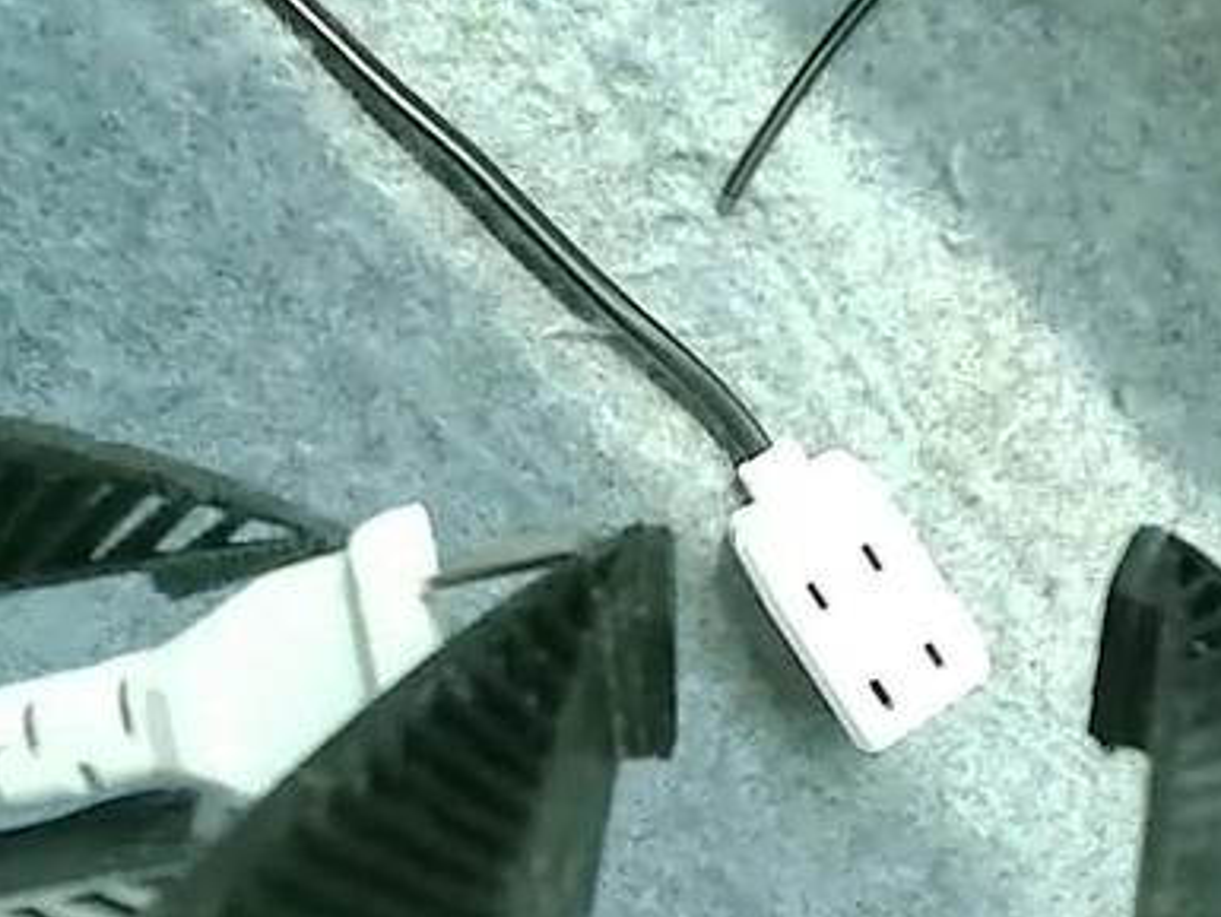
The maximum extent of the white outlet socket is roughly 5.6 cm.
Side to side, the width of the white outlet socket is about 2.9 cm.
